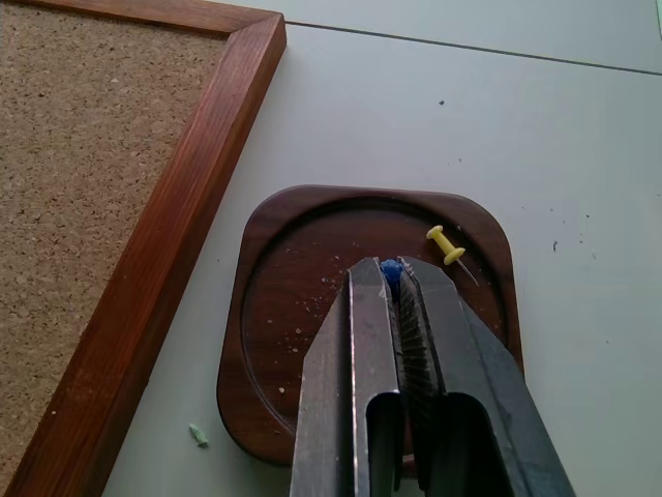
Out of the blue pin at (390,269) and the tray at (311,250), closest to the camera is the blue pin.
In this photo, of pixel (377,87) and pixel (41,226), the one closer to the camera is pixel (41,226).
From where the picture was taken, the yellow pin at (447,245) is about 5 inches away.
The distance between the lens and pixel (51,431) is 4 inches.
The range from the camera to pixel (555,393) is 5 inches.
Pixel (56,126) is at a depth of 6 inches.
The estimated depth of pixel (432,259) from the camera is 5 inches.
